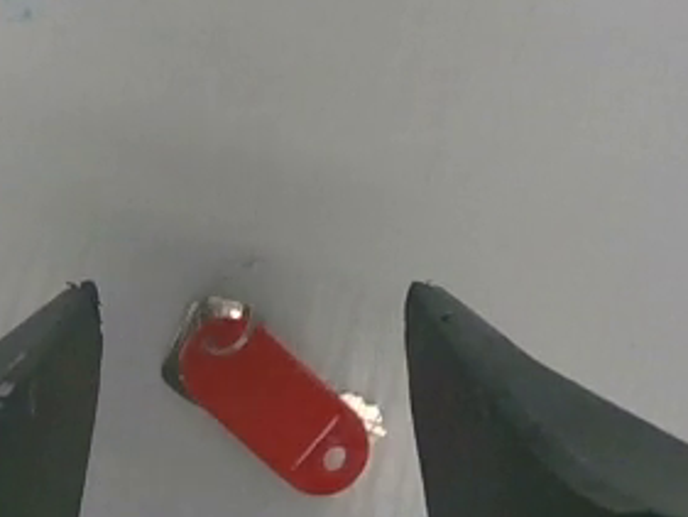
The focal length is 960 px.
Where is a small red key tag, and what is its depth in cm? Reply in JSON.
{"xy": [226, 366], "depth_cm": 21.3}
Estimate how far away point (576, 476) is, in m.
0.077
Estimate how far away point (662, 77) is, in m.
0.241
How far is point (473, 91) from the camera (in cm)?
23.5
